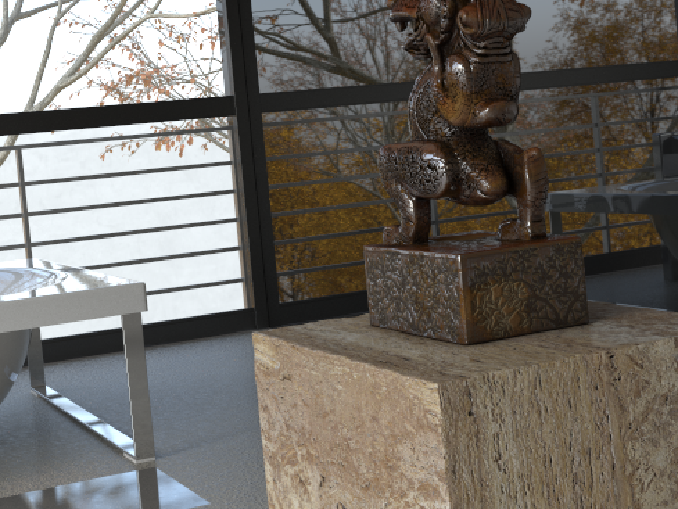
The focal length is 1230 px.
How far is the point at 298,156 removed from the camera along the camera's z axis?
17.0 ft

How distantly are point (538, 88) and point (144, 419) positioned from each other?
1.49 meters

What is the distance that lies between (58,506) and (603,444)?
241 cm

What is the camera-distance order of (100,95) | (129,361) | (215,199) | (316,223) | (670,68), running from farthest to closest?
(215,199) → (100,95) → (316,223) → (129,361) → (670,68)

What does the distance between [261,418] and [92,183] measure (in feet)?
20.0

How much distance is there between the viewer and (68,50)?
7.10 metres

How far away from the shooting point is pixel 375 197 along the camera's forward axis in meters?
4.63

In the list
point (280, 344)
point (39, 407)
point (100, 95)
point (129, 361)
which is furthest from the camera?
point (100, 95)

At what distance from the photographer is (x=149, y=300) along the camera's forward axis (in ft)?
23.7

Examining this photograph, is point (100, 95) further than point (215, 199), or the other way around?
point (215, 199)

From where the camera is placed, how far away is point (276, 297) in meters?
5.58

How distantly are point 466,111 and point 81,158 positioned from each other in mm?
6267

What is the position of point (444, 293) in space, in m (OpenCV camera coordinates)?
(0.08, 0.03, 1.00)

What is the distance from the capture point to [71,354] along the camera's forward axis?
530cm

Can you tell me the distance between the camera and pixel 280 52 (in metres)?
5.21

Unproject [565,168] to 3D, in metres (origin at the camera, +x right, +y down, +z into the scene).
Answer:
(0.65, -0.25, 3.59)

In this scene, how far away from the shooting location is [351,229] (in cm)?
483

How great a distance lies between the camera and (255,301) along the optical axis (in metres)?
5.65

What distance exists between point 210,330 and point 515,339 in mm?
4654

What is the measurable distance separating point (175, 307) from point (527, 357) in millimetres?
6505

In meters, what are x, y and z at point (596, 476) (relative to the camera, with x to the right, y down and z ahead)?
(0.19, 0.16, 0.92)

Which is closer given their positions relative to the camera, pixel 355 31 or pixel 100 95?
pixel 355 31

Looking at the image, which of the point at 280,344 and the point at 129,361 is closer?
the point at 280,344
